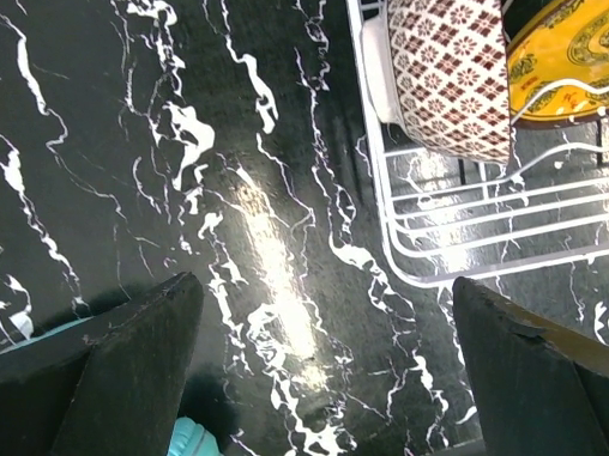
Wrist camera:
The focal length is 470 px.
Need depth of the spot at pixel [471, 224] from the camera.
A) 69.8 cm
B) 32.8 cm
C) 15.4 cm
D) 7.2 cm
B)
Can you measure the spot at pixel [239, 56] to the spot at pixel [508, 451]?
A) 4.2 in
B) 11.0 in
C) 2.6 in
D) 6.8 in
B)
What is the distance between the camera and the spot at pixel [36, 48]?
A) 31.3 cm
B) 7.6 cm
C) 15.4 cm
A)
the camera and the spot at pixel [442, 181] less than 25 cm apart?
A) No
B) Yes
A)
